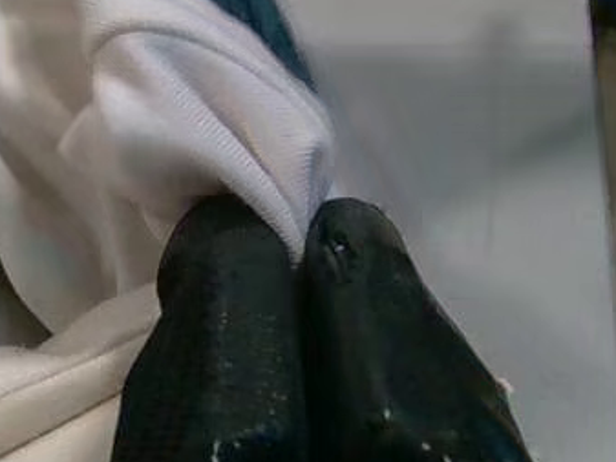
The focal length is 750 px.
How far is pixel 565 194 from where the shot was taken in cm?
28.8

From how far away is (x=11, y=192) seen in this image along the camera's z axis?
121 millimetres

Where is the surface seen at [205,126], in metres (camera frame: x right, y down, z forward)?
(-0.012, -0.012, 0.083)

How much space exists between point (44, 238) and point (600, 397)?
7.21 inches

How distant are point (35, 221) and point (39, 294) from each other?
0.014 meters

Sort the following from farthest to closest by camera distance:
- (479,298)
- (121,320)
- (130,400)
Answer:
(479,298) > (121,320) > (130,400)

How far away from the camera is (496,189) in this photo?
290mm

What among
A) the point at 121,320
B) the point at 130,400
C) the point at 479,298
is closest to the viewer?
the point at 130,400

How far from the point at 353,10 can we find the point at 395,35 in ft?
0.089

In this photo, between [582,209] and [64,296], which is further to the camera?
[582,209]

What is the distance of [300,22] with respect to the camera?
0.352m

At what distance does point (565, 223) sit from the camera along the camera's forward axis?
0.919ft

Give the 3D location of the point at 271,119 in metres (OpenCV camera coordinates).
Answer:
(-0.004, -0.013, 0.086)

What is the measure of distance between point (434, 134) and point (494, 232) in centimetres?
5.2

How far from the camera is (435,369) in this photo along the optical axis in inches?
2.61

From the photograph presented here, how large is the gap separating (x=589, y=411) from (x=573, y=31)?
0.600 ft

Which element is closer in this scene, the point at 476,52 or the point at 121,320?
the point at 121,320

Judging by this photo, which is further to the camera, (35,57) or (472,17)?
(472,17)

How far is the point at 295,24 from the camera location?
351 mm

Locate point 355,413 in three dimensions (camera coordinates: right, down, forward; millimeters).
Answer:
(4, 15, 63)

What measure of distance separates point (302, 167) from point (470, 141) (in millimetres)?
230

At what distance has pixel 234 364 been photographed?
63mm

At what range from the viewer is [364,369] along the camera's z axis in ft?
0.215
